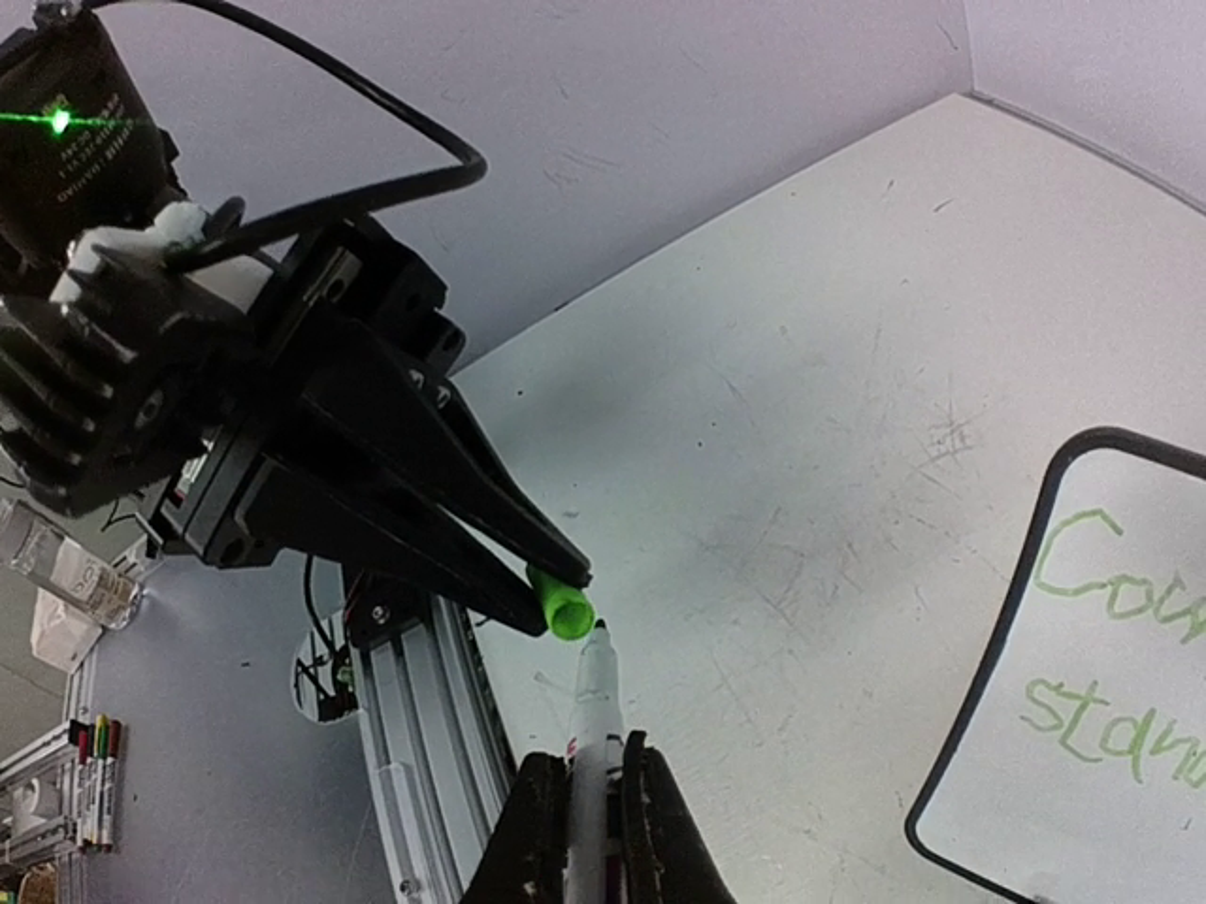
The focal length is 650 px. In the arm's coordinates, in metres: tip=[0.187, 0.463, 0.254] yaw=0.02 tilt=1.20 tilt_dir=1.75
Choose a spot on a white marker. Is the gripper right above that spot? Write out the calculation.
White marker: pixel (596, 726)
Going straight down, the gripper lands at: (788, 863)
Gap right in the picture ≈ -0.002 m
Gap up in the picture ≈ 0.010 m
Picture right, in the arm's axes = (cos(yaw), sin(yaw)) = (cos(0.02), sin(0.02)) = (1.000, 0.020)
Picture up, in the arm's axes = (-sin(yaw), cos(yaw)) = (-0.020, 1.000)
Move = gap right · picture right + gap up · picture up = -0.002 · (1.000, 0.020) + 0.010 · (-0.020, 1.000) = (-0.002, 0.010) m
Goal = tip + move = (0.187, 0.463) + (-0.002, 0.010) = (0.185, 0.473) m
Length of the move = √((-0.002)² + 0.010²) = 0.010 m
Lined up (within 0.02 m)? 0.010 < 0.02, so yes
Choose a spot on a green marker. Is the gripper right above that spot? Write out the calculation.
Green marker: pixel (568, 607)
Going straight down, the gripper lands at: (788, 863)
Gap right in the picture ≈ -0.018 m
Gap up in the picture ≈ 0.047 m
Picture right, in the arm's axes = (cos(yaw), sin(yaw)) = (cos(0.02), sin(0.02)) = (1.000, 0.020)
Picture up, in the arm's axes = (-sin(yaw), cos(yaw)) = (-0.020, 1.000)
Move = gap right · picture right + gap up · picture up = -0.018 · (1.000, 0.020) + 0.047 · (-0.020, 1.000) = (-0.019, 0.047) m
Goal = tip + move = (0.187, 0.463) + (-0.019, 0.047) = (0.168, 0.510) m
Length of the move = √((-0.019)² + 0.047²) = 0.051 m
Lined up (within 0.02 m)? 0.051 ≥ 0.02, so no
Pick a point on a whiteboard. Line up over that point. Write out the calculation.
Whiteboard: pixel (1065, 790)
Going straight down, the gripper lands at: (788, 863)
Gap right in the picture ≈ 0.119 m
Gap up in the picture ≈ -0.004 m
Picture right, in the arm's axes = (cos(yaw), sin(yaw)) = (cos(0.02), sin(0.02)) = (1.000, 0.020)
Picture up, in the arm's axes = (-sin(yaw), cos(yaw)) = (-0.020, 1.000)
Move = gap right · picture right + gap up · picture up = 0.119 · (1.000, 0.020) + (-0.004) · (-0.020, 1.000) = (0.119, -0.002) m
Goal = tip + move = (0.187, 0.463) + (0.119, -0.002) = (0.306, 0.461) m
Length of the move = √(0.119² + (-0.002)²) = 0.119 m
Lined up to begin with (within 0.02 m)? 0.119 ≥ 0.02, so no
